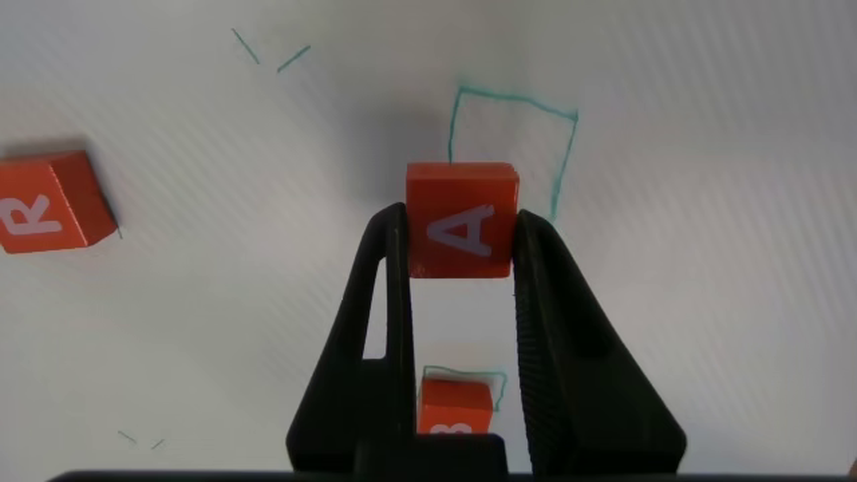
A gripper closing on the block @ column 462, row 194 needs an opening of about 2.8 cm.
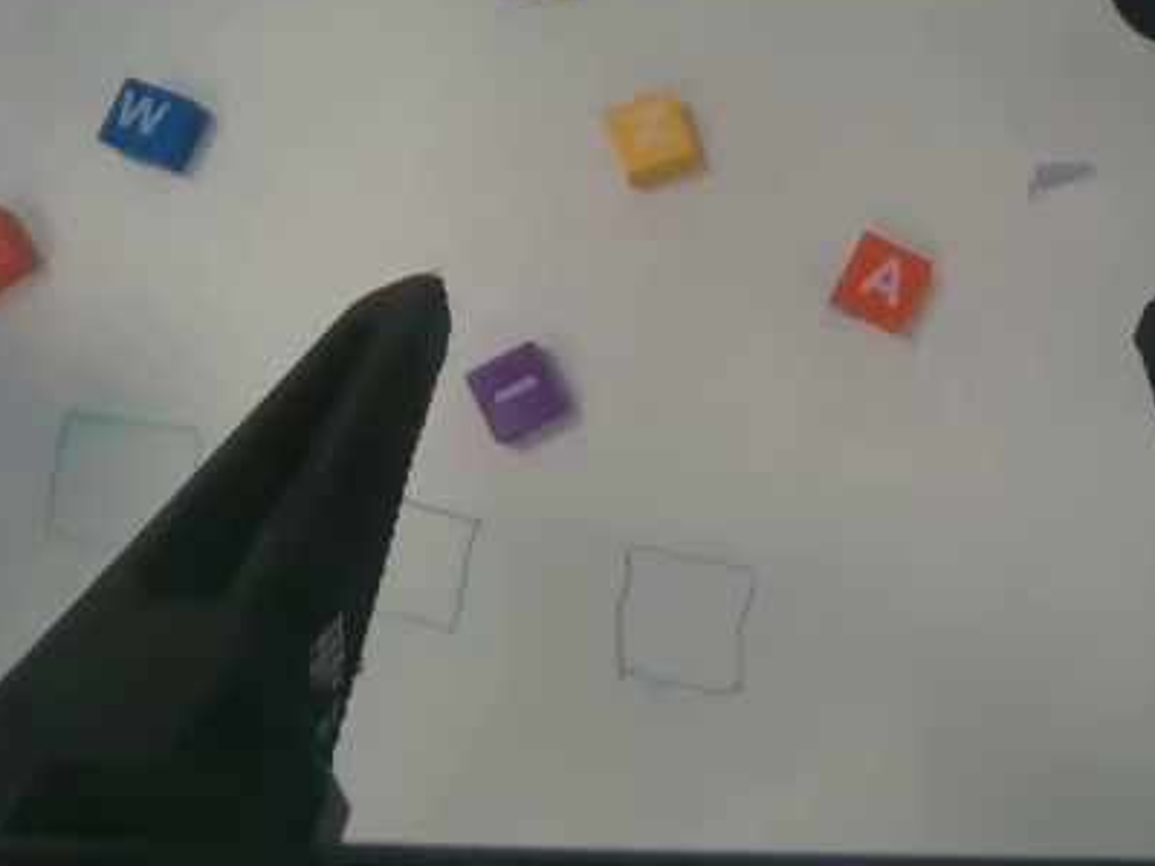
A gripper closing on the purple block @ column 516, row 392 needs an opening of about 2.9 cm.
